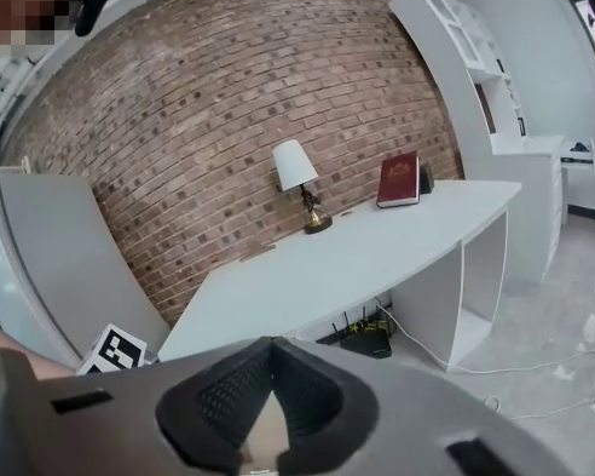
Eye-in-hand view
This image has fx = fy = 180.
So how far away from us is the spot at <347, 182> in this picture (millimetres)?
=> About 906 mm from the camera.
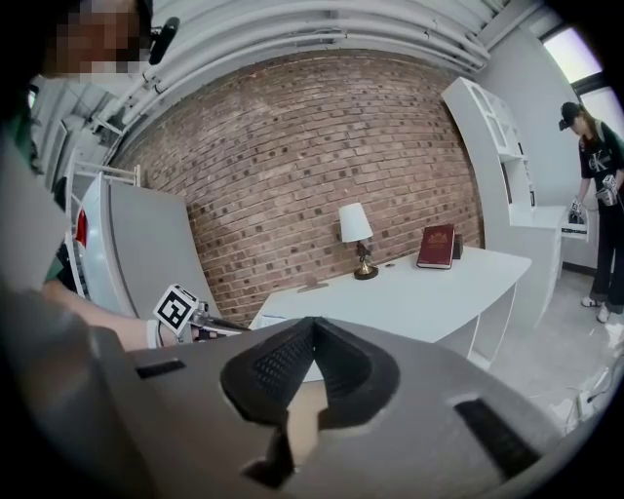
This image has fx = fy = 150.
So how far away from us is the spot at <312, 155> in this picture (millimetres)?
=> About 783 mm from the camera.
